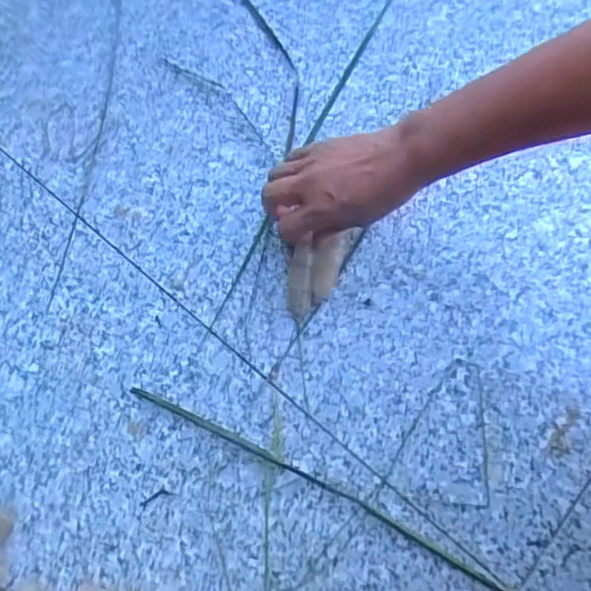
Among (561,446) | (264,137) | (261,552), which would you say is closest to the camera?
(261,552)

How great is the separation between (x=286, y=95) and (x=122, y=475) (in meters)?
0.38

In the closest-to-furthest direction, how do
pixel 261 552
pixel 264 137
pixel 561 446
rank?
pixel 261 552 < pixel 561 446 < pixel 264 137

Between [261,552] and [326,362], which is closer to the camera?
[261,552]

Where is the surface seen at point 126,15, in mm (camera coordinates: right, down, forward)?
(-178, -295, 561)

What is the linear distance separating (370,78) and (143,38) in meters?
0.24

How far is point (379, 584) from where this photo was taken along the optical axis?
41.9 centimetres

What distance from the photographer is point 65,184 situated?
0.50 m

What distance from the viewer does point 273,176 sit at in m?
0.45

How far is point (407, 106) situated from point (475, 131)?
7.95 inches

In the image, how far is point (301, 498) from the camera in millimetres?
433

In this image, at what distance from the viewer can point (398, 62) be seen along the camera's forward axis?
1.876 ft

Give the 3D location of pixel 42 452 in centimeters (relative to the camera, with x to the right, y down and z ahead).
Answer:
(-20.3, 12.6, 42.9)

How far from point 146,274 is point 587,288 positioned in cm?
38.4

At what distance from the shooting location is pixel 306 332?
1.559 feet

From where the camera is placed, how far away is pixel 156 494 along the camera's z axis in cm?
42.5

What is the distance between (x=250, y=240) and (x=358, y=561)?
27.2cm

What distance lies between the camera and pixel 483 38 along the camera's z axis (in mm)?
588

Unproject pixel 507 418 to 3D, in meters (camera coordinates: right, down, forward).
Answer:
(0.168, 0.098, 0.467)

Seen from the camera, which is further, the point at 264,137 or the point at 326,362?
the point at 264,137

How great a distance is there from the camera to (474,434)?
460 mm

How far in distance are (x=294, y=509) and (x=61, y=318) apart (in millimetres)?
249
